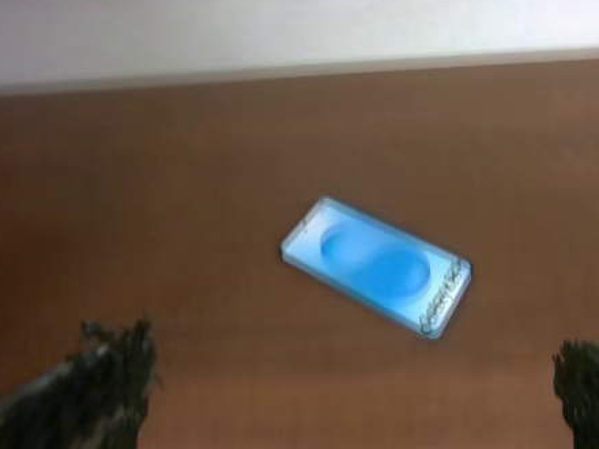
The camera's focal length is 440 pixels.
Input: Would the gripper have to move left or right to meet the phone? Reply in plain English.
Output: In the photo, the phone is found to the right of the gripper.
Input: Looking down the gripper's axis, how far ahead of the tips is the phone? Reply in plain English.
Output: Along the gripper's pointing direction, the phone lies ahead of the fingertips by 0.249 metres.
